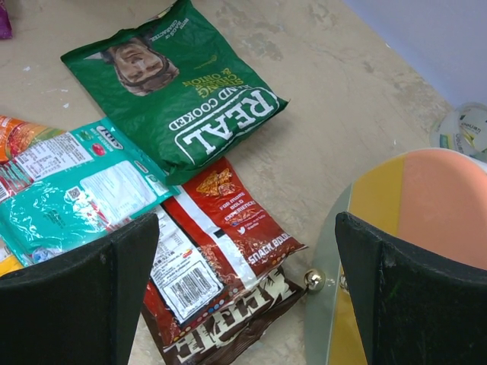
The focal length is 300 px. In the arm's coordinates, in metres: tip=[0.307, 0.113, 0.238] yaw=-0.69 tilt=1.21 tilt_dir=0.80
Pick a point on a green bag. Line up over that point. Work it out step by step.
Green bag: at (168, 79)
Going straight down, the gripper lands at: (217, 250)
Gap right in the picture: about -0.067 m
Gap up in the picture: about 0.221 m
Picture right, in the arm's axes = (cos(yaw), sin(yaw)) = (cos(-0.69), sin(-0.69)) = (0.771, -0.637)
Picture up, in the arm's axes = (-sin(yaw), cos(yaw)) = (0.637, 0.771)
Move = gap right * picture right + gap up * picture up = -0.067 * (0.771, -0.637) + 0.221 * (0.637, 0.771) = (0.089, 0.213) m
Target = tip + move = (0.307, 0.113) + (0.089, 0.213) = (0.396, 0.326) m
Length of the move = sqrt(0.089^2 + 0.213^2) = 0.231 m
Lined up before moving (within 0.02 m)? 0.231 >= 0.02, so no
